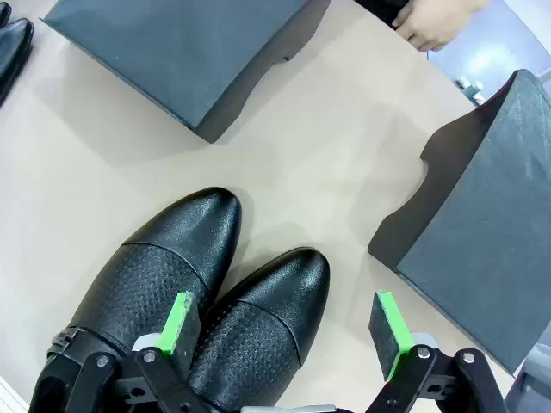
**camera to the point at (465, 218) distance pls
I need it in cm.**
The depth is 21.8 centimetres.

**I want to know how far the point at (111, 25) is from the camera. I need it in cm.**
Its depth is about 20.1 centimetres.

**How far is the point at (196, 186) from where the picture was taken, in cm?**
Its depth is about 26.3 centimetres.

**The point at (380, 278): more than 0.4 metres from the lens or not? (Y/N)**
N

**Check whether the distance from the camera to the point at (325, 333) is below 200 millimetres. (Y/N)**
N

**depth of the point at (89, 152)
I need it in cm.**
It's about 25.0 centimetres away.

